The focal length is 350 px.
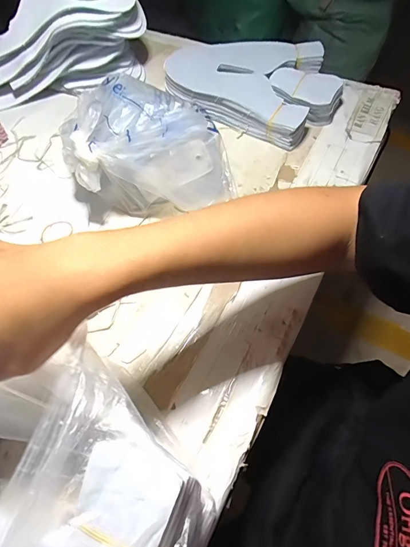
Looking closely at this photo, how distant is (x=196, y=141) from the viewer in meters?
0.457

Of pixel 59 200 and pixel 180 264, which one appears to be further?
pixel 59 200

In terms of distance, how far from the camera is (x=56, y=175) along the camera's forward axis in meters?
0.546

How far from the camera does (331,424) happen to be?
43.9cm

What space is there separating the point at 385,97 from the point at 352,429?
1.816ft

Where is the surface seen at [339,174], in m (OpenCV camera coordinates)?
(0.200, -0.147, 0.528)

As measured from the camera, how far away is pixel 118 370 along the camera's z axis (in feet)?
1.256

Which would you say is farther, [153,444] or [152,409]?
[152,409]

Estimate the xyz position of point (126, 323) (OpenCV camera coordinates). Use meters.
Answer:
(-0.091, 0.058, 0.410)

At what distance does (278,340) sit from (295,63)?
0.518m

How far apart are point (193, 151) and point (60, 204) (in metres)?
0.209

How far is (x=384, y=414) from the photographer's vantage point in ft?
1.048

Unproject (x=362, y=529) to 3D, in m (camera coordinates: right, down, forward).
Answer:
(0.143, 0.232, 0.322)

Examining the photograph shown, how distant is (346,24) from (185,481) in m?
1.923

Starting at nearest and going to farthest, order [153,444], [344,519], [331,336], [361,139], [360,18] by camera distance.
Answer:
[153,444] → [344,519] → [361,139] → [331,336] → [360,18]

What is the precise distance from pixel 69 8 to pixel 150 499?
66.1cm

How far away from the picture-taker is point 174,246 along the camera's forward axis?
24.6 centimetres

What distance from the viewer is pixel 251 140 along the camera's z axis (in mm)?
582

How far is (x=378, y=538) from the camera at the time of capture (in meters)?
0.305

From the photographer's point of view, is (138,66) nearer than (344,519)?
No

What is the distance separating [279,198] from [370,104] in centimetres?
46.7

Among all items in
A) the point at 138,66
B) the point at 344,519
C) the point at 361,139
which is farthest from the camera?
the point at 138,66

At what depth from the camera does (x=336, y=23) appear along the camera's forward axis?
1620mm
